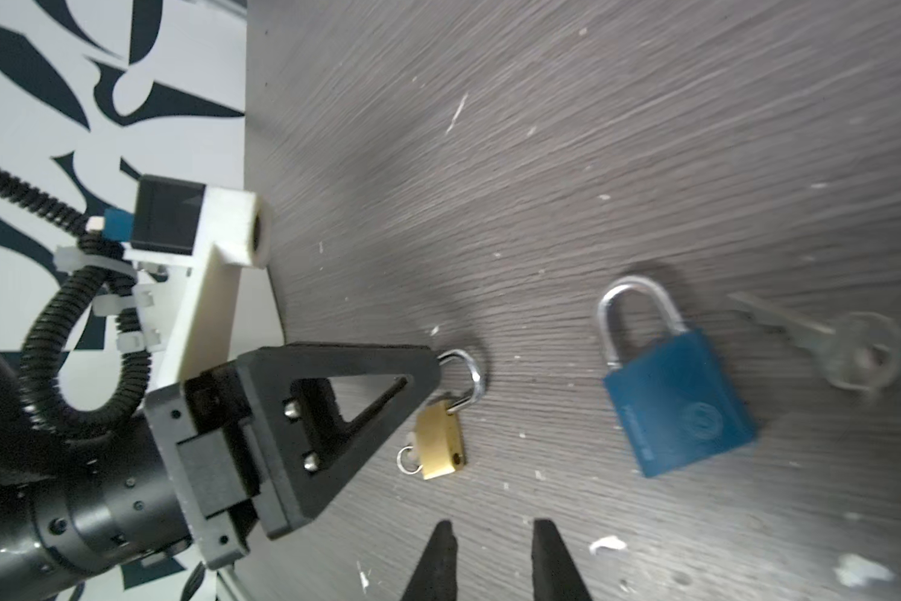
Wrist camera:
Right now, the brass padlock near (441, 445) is 123 mm from the gripper tips.
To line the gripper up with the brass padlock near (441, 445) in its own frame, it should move 27 mm left and 68 mm down.
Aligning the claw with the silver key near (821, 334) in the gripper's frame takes 93 mm right and 30 mm up.
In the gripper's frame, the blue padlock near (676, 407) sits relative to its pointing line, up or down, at 4 mm up.
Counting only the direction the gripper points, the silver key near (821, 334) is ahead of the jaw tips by 36 mm.
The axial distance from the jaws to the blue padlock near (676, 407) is 39 mm.
